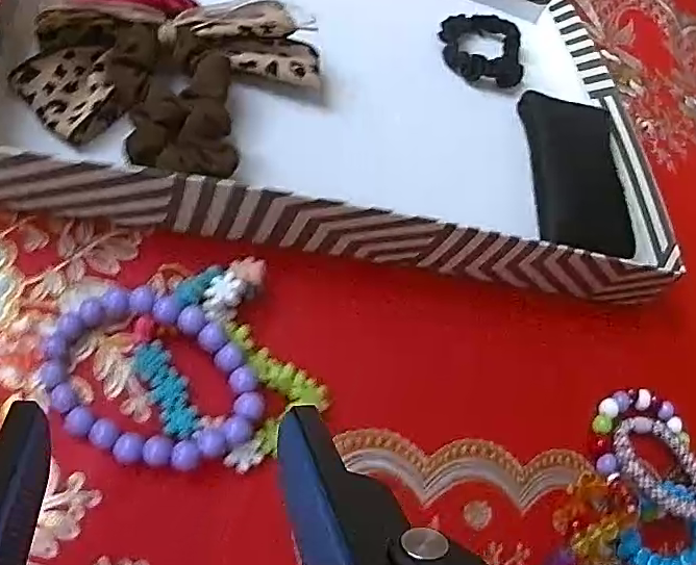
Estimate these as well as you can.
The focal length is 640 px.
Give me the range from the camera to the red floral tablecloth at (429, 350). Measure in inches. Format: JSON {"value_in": 10.1}
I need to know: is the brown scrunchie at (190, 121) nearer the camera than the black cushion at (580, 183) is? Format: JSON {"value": true}
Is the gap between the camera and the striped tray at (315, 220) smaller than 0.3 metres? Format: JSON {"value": true}
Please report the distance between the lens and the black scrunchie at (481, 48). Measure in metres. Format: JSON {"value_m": 0.379}
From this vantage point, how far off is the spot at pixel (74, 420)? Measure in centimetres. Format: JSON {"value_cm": 18.5}
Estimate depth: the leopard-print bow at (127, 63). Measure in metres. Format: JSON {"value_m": 0.238}
